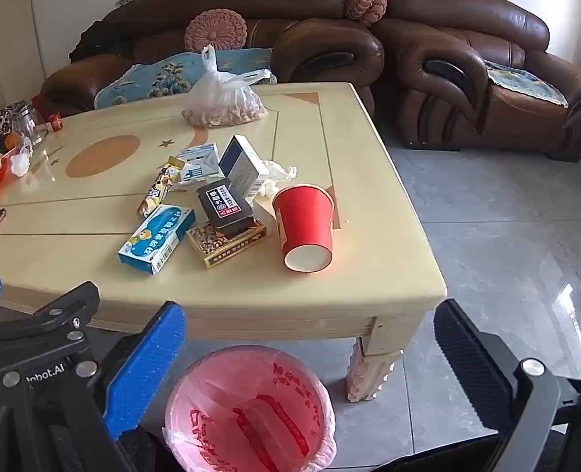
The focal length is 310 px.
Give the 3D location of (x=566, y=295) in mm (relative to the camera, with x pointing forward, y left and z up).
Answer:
(752, -955, -232)

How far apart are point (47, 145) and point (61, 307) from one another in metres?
0.971

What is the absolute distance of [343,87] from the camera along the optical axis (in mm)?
847

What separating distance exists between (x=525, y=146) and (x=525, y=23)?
997 millimetres

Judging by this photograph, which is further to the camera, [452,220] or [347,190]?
[452,220]

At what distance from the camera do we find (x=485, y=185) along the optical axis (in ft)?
3.989

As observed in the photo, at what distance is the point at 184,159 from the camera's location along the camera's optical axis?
45.4cm

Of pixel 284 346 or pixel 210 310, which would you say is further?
pixel 284 346

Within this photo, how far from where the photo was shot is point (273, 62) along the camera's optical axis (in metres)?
1.223

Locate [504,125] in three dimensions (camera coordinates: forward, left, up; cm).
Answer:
(122.6, -107.7, 54.7)

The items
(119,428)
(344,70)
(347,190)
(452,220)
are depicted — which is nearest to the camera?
(119,428)

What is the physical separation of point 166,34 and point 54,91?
0.779 m

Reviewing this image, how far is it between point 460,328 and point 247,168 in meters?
0.378

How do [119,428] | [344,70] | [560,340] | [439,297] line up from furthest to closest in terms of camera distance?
1. [344,70]
2. [560,340]
3. [439,297]
4. [119,428]

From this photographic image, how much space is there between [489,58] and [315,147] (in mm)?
1740

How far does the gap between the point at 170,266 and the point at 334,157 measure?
0.337m

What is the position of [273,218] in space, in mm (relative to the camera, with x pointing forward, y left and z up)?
(397, 22, 22)

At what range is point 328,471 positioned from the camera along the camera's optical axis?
0.531 m

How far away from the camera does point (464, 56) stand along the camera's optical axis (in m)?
1.069

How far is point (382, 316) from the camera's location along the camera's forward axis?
1.188 ft

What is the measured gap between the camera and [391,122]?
4.689 ft

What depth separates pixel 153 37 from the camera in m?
1.534

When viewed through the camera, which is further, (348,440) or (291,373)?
(348,440)
